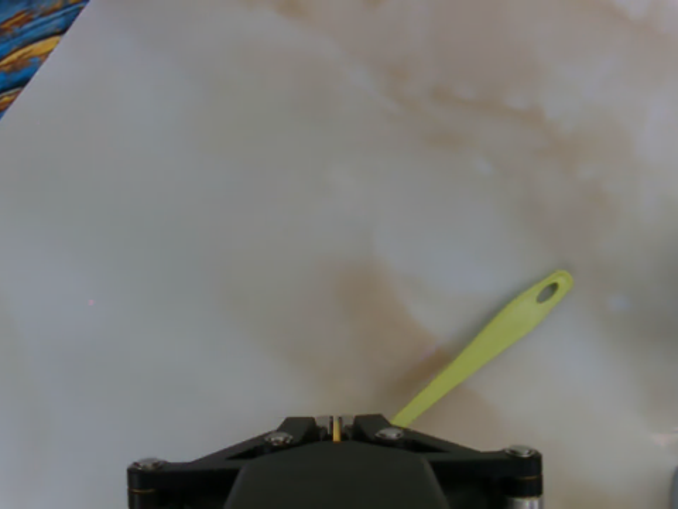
Find the depth of the spot at (606, 310). (Unit: centimetres)

33.2 centimeters

What is the distance between the camera and the spot at (259, 340) (centimetres)?

32.8 centimeters

Estimate how far from the lens the spot at (184, 386) is. (Unit: centimetres)

33.1 centimeters

I want to know how far the spot at (490, 99) is from the camera. (Unit: centimetres)

31.4 centimeters

Depth to the spot at (218, 99), please. (Unit: centimetres)

31.0 centimeters

From this vantage point, how far off is the spot at (178, 123) (centimetres)?

31.1 centimeters

Any idea how far the spot at (218, 99) is from the spot at (178, 123) (centimetres)?

2.3 centimeters

